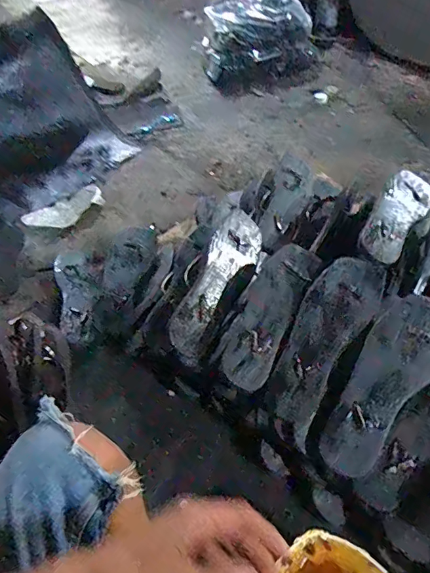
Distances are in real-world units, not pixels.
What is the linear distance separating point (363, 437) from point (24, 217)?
963 mm

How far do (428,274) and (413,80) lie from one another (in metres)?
1.137

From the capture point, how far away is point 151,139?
1.444m

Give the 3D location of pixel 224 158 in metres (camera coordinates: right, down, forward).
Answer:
(0.028, -0.378, 1.312)

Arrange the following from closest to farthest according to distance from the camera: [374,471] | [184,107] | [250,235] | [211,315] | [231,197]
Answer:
[374,471], [211,315], [250,235], [231,197], [184,107]

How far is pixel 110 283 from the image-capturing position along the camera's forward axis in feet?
2.882

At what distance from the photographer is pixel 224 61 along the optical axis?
5.356 feet

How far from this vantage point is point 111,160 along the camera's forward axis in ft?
4.389

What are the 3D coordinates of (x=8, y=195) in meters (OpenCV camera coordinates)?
(-0.542, -0.241, 1.169)

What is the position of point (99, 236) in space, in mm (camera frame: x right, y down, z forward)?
(-290, -126, 1113)

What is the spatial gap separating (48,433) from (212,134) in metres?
1.187

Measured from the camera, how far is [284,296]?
26.03 inches

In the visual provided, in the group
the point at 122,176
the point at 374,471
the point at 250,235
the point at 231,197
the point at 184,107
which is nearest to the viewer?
the point at 374,471

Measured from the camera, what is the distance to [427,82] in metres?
1.533

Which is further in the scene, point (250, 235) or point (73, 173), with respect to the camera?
point (73, 173)

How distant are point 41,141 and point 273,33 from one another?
93.4cm

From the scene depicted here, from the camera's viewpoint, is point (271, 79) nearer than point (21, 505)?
No

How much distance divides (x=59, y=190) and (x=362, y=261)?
94.2 cm

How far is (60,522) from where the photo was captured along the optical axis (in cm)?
41.3

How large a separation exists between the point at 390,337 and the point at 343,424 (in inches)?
5.26

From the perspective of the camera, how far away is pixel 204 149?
1.363m

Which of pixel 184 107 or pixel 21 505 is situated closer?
pixel 21 505

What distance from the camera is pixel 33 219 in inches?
45.22
